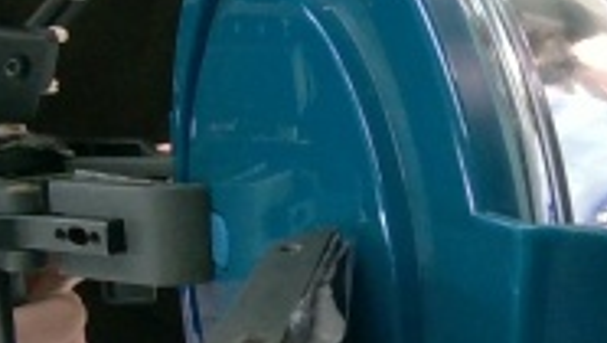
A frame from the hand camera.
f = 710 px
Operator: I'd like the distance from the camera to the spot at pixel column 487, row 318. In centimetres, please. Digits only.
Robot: 7.1
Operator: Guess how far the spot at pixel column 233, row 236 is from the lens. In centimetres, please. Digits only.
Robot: 17.9
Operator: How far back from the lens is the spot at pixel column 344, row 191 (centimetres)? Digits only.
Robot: 10.1
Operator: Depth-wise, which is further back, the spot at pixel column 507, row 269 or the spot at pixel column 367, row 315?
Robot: spot at pixel column 367, row 315
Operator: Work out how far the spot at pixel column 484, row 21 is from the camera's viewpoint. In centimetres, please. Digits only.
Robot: 8.5
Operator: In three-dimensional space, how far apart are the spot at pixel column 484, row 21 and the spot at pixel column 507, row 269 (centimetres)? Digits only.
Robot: 3.3
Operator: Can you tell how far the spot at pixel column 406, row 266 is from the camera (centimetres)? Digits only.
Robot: 8.4
